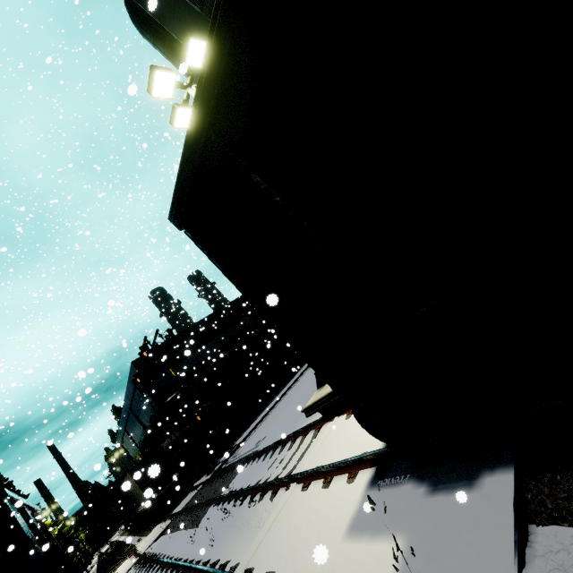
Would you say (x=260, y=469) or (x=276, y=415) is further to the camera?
(x=276, y=415)

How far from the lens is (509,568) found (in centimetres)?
208

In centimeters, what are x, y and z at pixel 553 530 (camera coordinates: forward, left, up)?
(220, -205, -187)

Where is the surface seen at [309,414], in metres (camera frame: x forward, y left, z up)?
(4.36, -0.35, -1.95)

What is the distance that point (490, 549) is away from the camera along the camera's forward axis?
2.29m

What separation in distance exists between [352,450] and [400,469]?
1802 millimetres

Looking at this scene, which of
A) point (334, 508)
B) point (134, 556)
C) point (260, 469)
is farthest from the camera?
point (134, 556)

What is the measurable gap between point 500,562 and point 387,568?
1.21 m

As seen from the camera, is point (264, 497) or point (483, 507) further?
point (264, 497)

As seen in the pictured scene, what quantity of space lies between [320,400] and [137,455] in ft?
157

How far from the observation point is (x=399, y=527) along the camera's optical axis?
3178 mm

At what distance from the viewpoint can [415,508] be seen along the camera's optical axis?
10.5 ft

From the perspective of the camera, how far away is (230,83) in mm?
2883

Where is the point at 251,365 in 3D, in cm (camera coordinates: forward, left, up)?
(2970, 367, -821)

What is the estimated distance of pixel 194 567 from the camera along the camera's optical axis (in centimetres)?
687

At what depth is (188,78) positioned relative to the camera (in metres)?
8.27

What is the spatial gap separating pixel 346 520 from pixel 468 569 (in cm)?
210

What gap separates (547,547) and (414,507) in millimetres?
1329

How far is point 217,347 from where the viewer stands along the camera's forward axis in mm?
29188

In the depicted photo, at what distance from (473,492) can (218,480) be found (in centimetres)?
1668

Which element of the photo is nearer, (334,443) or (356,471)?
(356,471)

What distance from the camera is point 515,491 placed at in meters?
2.61

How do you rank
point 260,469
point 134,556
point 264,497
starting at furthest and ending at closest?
point 134,556, point 260,469, point 264,497
